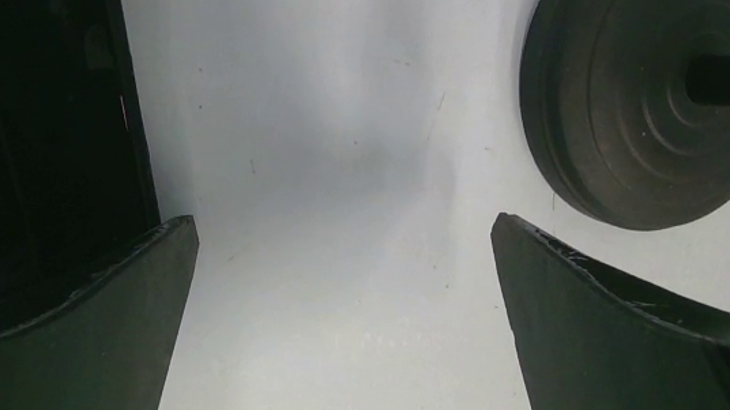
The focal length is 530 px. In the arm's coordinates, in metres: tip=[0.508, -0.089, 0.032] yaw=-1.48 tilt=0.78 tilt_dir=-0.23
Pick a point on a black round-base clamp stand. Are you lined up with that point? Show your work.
Black round-base clamp stand: at (650, 75)
Going straight down, the gripper lands at: (326, 204)
Offset right in the picture ≈ 0.104 m
Offset up in the picture ≈ 0.039 m
Picture right, in the arm's axes = (cos(yaw), sin(yaw)) = (cos(-1.48), sin(-1.48)) = (0.091, -0.996)
Picture up, in the arm's axes = (-sin(yaw), cos(yaw)) = (0.996, 0.091)
Move = offset right · picture right + offset up · picture up = 0.104 · (0.091, -0.996) + 0.039 · (0.996, 0.091) = (0.048, -0.100) m
Goal = tip + move = (0.508, -0.089) + (0.048, -0.100) = (0.556, -0.189) m
Distance to move = √(0.048² + (-0.100)²) = 0.111 m
Lined up (within 0.02 m)? 0.111 ≥ 0.02, so no
